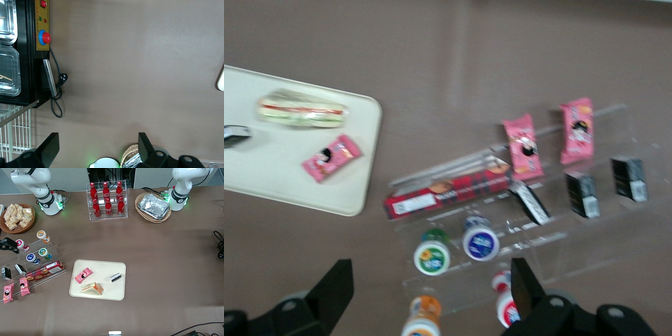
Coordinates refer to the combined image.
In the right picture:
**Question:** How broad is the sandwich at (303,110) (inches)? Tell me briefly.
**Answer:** The true width of the sandwich at (303,110) is 2.8 inches.

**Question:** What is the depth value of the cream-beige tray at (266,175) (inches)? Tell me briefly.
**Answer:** The cream-beige tray at (266,175) sits 23.6 inches from the camera.

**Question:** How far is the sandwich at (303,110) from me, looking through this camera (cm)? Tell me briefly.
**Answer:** The estimated depth of the sandwich at (303,110) from the camera is 57.2 centimeters.

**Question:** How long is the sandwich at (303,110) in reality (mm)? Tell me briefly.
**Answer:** The actual length of the sandwich at (303,110) is close to 178 millimeters.

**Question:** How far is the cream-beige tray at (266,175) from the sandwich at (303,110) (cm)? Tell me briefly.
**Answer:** The 3D distance between the cream-beige tray at (266,175) and the sandwich at (303,110) comes to 17.4 centimeters.

